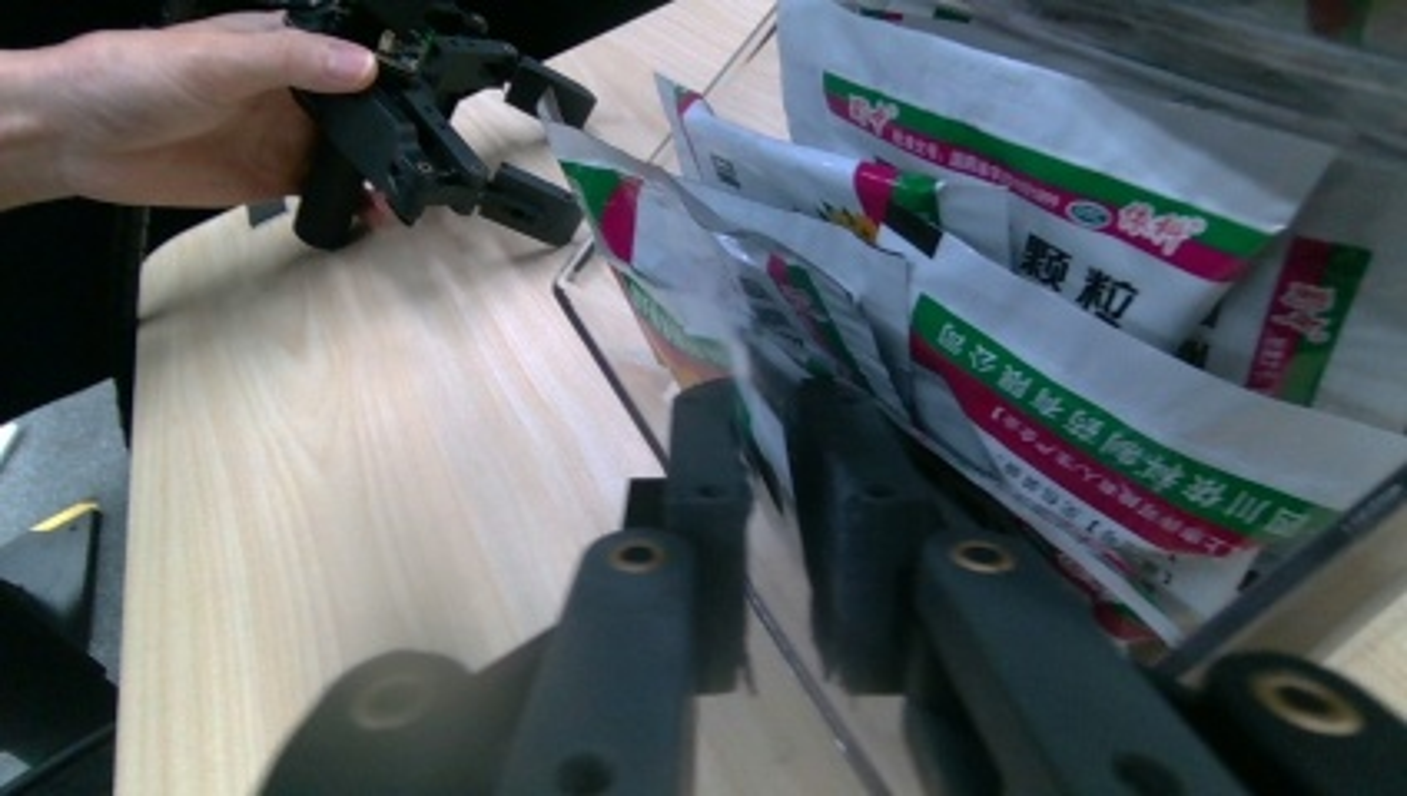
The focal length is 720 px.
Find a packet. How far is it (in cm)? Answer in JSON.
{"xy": [1159, 187], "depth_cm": 7.8}
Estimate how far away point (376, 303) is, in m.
0.314
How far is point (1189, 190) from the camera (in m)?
0.076
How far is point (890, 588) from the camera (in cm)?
7.5
